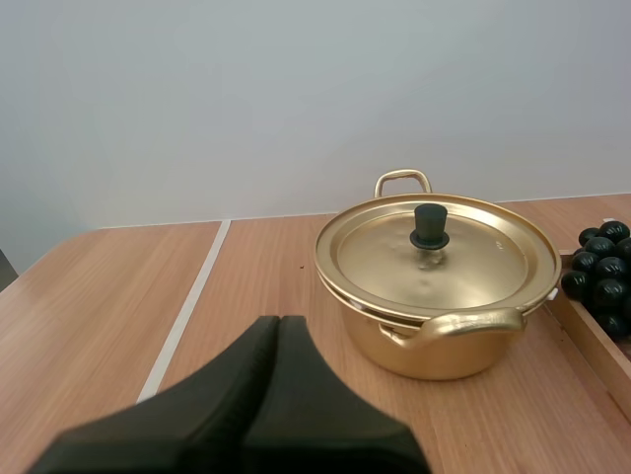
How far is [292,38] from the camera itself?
0.398m

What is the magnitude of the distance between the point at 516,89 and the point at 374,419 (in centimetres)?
45.5

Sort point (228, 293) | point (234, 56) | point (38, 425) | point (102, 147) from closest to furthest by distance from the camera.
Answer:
point (38, 425)
point (228, 293)
point (234, 56)
point (102, 147)

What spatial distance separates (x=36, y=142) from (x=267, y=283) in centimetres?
34.2

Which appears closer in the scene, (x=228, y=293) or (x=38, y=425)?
(x=38, y=425)

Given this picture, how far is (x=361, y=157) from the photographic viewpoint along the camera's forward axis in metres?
0.465

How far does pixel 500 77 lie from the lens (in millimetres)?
414

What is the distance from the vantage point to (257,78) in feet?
1.375

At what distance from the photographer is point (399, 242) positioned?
287 millimetres

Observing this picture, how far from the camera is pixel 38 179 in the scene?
1.593 feet

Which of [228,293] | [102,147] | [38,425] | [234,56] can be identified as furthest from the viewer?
[102,147]

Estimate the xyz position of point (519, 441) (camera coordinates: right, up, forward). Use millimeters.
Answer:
(117, -123, 227)

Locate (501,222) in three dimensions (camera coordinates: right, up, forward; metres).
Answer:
(0.144, 0.011, 0.308)

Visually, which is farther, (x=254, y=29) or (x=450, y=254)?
(x=254, y=29)

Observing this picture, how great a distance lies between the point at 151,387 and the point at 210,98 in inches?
12.08

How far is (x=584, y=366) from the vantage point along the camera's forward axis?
26.7 cm

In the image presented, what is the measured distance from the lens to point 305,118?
17.41 inches

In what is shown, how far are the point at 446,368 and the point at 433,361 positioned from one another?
13mm

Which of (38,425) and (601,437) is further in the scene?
(38,425)

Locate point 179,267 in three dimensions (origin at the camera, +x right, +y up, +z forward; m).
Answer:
(-0.157, -0.034, 0.421)

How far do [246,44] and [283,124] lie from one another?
0.091 m

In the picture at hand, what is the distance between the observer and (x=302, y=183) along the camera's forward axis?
0.483 metres

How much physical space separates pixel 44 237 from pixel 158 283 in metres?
0.262
